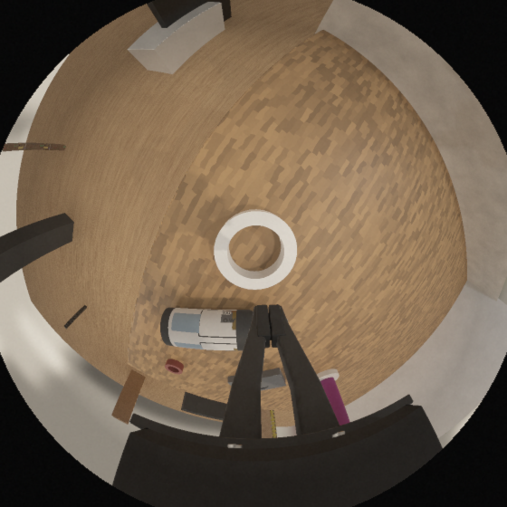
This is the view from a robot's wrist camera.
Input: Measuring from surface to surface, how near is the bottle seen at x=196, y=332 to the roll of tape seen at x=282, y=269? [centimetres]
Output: 4 cm
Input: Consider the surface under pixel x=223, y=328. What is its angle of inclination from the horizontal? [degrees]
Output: 51 degrees
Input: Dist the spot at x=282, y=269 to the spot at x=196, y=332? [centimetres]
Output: 16 cm
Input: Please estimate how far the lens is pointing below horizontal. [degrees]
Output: 69 degrees
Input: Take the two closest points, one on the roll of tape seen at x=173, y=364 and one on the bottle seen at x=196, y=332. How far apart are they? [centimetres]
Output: 14 cm
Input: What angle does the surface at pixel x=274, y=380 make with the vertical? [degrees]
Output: 89 degrees
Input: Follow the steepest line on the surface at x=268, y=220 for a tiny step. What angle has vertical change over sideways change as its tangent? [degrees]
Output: 0 degrees
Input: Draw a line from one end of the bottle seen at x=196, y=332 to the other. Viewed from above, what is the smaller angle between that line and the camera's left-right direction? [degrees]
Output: 1 degree
